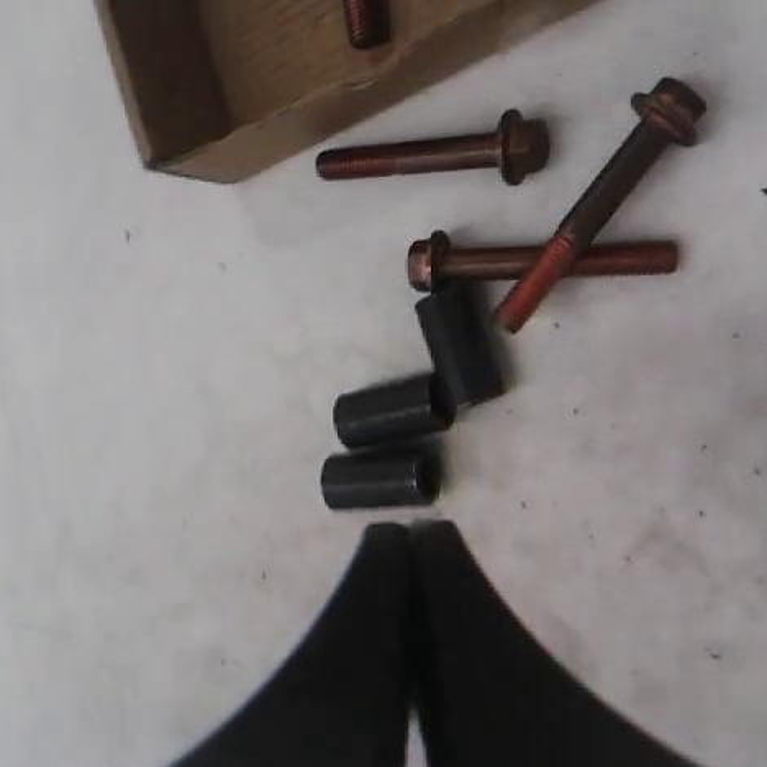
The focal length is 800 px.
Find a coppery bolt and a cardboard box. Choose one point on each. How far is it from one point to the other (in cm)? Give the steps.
Coppery bolt: at (374, 25), depth ~ 24.3 cm
Cardboard box: at (235, 86), depth ~ 27.1 cm
Gap across the image ~ 4.9 cm
Depth gap = 27.1 - 24.3 = 2.8 cm
Straight-line distance = sqrt(gap across the image**2 + depth gap**2) = sqrt(4.9**2 + 2.8**2) = 5.6 cm
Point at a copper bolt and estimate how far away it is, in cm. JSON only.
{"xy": [515, 148], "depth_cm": 21.8}
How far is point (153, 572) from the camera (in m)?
0.302
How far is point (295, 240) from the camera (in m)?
0.266
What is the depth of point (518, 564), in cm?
23.9
